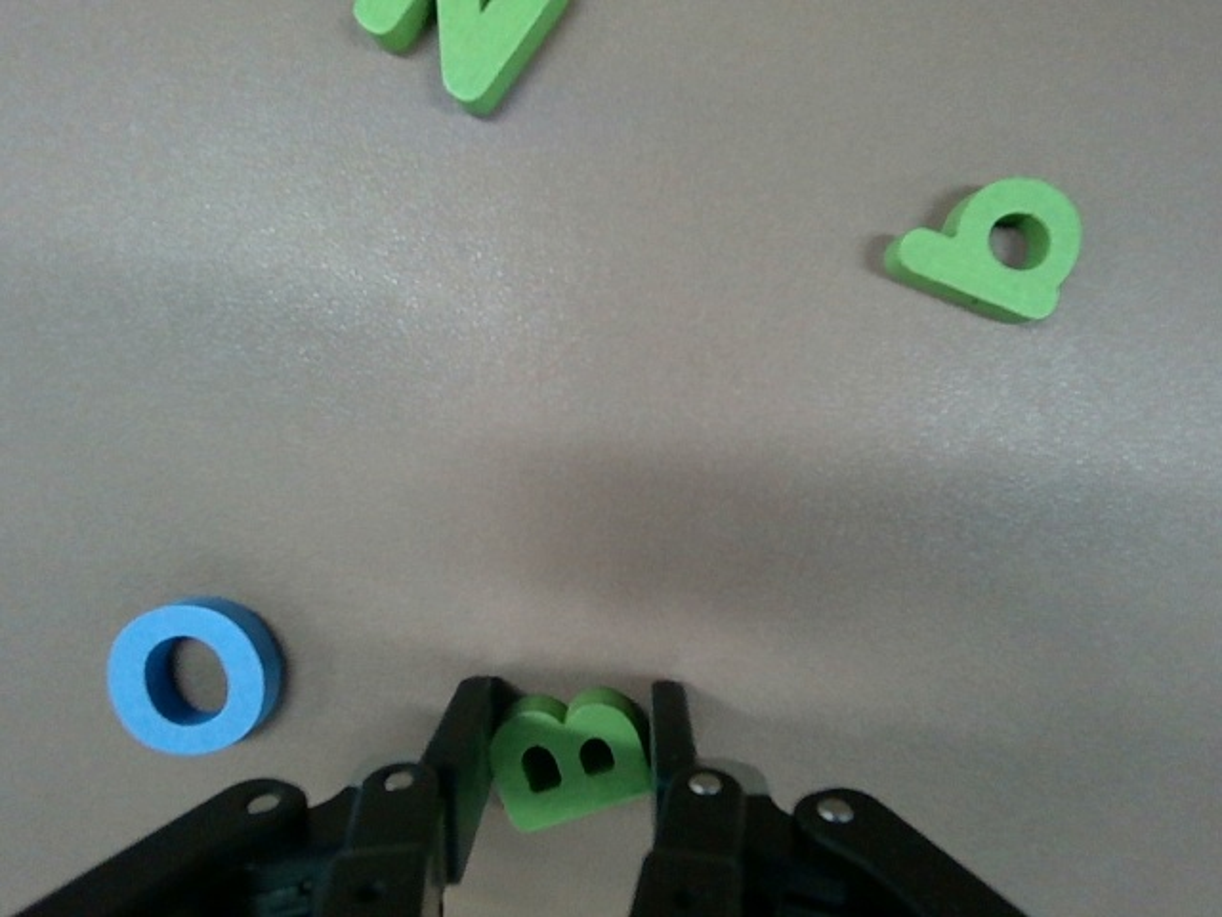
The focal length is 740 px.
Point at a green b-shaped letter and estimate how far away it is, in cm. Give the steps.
Location: (993, 247)
Endpoints: (962, 306), (1011, 178)
Size in pixels = √((1011 - 962)² + (306 - 178)²) = 137 px
Real size ≈ 2.5 cm
Distance = focal length · real size / size in pixels = 740 · 2.5 / 137 = 13.5 cm
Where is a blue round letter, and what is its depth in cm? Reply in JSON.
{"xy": [193, 673], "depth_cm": 15.6}
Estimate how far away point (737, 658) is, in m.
0.15
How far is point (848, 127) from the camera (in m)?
0.14
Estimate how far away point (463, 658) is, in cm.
15.5
